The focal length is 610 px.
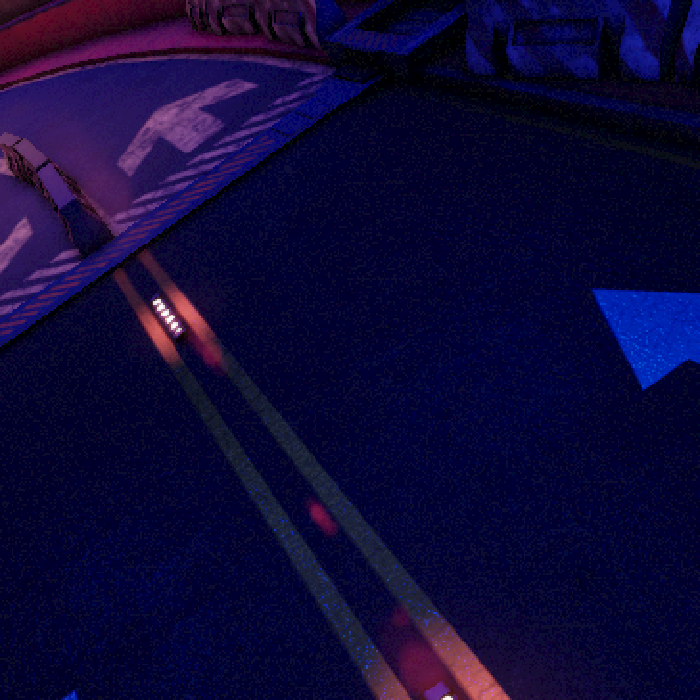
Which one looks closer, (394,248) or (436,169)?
(394,248)

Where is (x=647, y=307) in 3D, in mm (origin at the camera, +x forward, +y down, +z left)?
(5287, -273, -2293)

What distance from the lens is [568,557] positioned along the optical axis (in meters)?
3.99

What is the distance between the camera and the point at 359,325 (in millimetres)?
6362

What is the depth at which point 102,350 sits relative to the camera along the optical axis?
7.82 metres

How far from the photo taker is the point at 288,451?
17.8 ft

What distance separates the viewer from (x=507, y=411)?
4987mm

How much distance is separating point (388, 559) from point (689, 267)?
3.38 meters

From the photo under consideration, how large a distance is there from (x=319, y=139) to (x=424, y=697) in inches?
321

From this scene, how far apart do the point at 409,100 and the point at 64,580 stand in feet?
25.6

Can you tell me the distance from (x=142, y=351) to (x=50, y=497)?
7.03 ft

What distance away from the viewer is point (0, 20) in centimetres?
2429

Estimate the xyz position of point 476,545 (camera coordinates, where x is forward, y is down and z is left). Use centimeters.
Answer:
(423, 137, -86)

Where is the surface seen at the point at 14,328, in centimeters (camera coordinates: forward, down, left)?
(906, -31, 520)

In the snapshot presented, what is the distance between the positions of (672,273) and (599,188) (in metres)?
1.45

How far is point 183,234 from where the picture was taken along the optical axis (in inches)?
365

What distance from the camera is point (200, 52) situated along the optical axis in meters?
15.7

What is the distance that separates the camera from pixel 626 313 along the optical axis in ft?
17.4

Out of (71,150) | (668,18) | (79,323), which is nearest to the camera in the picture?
(668,18)

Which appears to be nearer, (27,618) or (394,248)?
(27,618)

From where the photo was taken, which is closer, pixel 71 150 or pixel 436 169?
pixel 436 169

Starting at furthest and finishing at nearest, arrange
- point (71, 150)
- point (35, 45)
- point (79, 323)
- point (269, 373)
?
point (35, 45) > point (71, 150) > point (79, 323) > point (269, 373)

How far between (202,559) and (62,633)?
1430 mm
